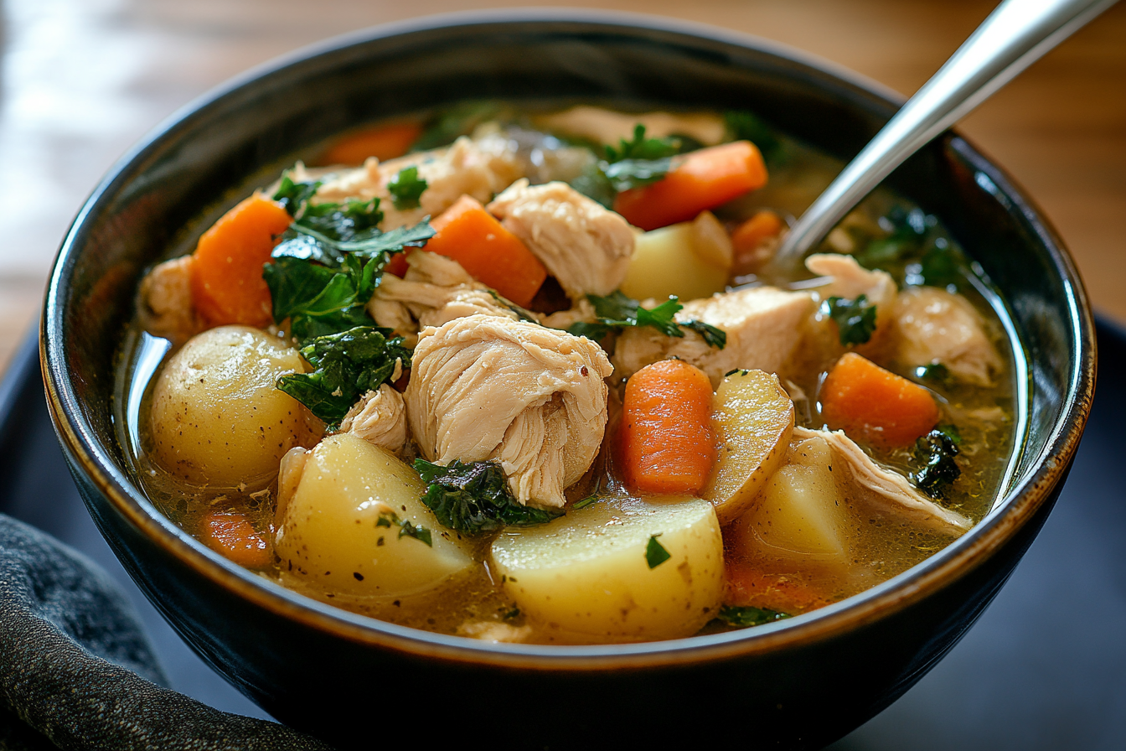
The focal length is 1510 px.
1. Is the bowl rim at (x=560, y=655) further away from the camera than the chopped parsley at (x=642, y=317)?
nope
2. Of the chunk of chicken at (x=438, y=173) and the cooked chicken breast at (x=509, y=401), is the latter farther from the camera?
nope
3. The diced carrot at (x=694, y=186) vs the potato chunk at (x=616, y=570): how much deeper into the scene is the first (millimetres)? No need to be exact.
84
